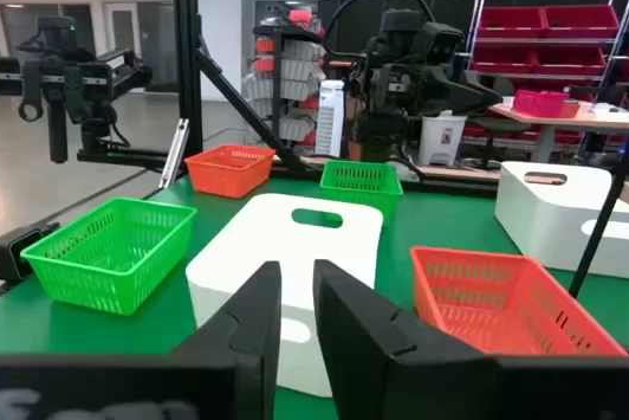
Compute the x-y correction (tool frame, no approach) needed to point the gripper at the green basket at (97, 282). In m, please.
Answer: It needs 0.155m left and 0.125m down.
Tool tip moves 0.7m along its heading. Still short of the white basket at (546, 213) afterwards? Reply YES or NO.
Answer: NO
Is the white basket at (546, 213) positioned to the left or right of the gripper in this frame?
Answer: Right, I think.
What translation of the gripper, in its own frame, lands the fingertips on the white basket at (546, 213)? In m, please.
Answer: You'd move 0.314m right, 0.100m down and 0.303m forward.
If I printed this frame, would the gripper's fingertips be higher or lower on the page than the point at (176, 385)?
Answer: The gripper's fingertips are higher in the frame.
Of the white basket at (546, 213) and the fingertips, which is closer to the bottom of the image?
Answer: The fingertips are closer to the bottom edge than the white basket at (546, 213).
